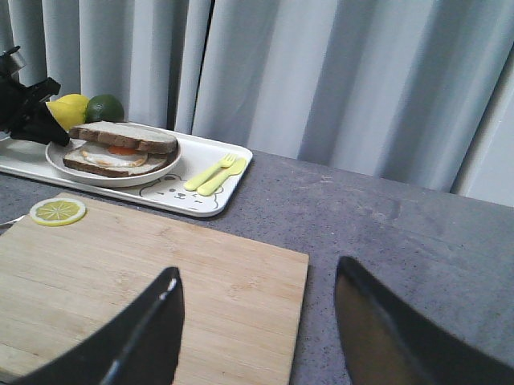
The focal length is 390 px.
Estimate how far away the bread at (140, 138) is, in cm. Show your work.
Physical size ≈ 15.2 cm
Edge pixels: (76, 126), (176, 145)
Apparent size = √((176 - 76)² + (145 - 126)²) = 102 px
Distance = focal length × physical size / apparent size = 390 × 15.2 / 102 = 58.1 cm
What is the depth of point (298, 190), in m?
0.666
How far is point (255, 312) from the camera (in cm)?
37.6
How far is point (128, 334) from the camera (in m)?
0.078
